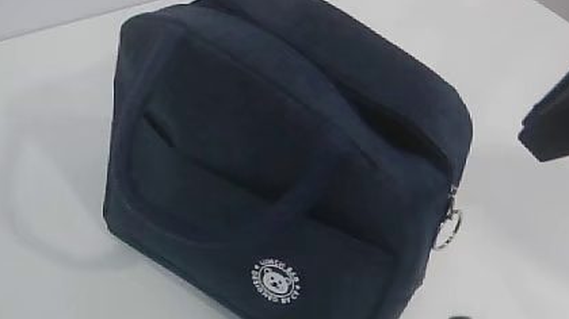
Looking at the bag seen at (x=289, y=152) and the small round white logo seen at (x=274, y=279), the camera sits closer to the bag.
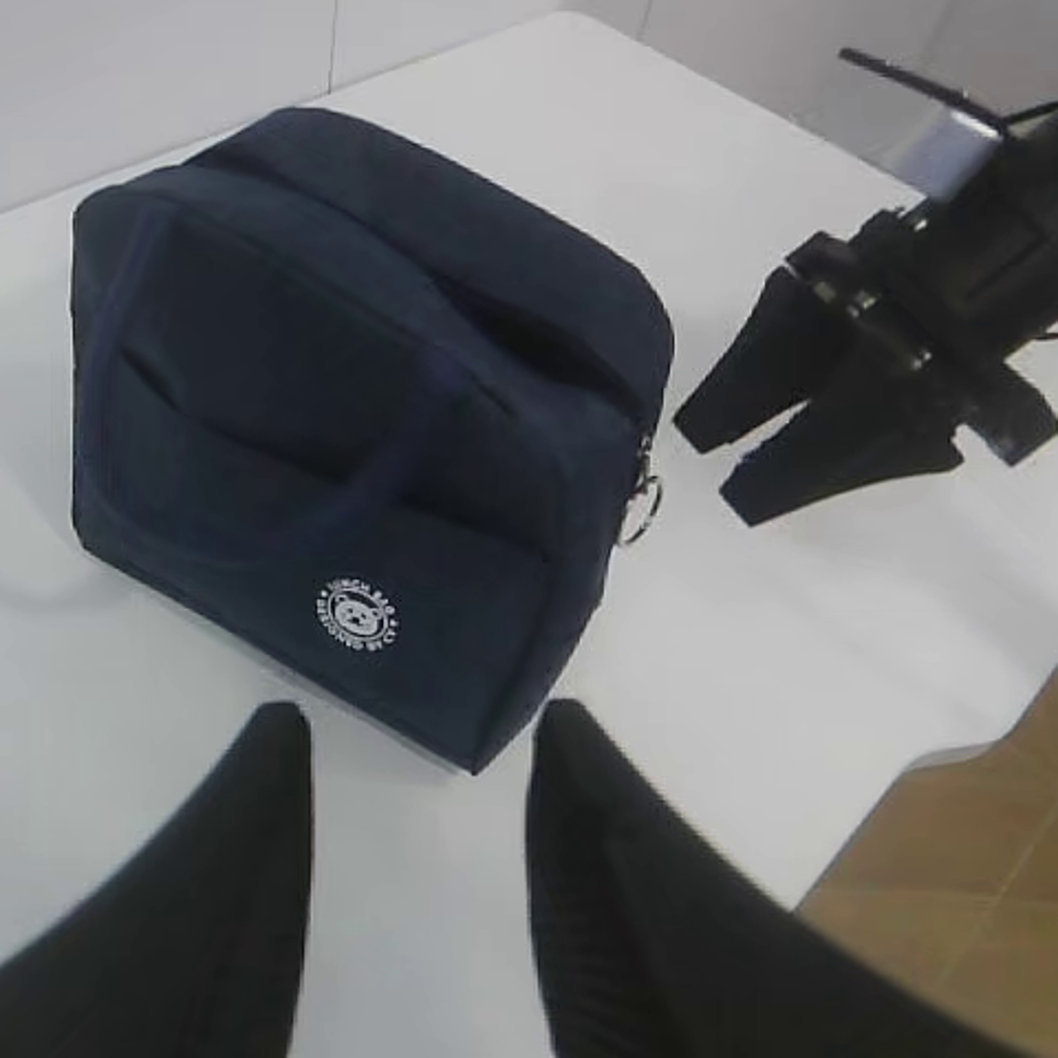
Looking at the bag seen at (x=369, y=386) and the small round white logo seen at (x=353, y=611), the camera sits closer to the bag.
